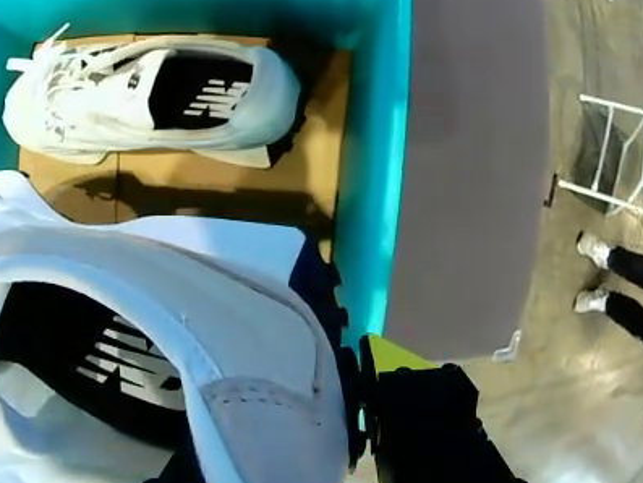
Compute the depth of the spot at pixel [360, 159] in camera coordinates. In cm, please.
22.4 cm
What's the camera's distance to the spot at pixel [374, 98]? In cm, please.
19.5 cm
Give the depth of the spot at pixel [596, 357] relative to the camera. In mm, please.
1460 mm
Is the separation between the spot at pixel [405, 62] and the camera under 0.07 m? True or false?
false
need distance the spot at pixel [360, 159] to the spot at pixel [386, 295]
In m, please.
0.094 m
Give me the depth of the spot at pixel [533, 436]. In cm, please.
151.9 cm
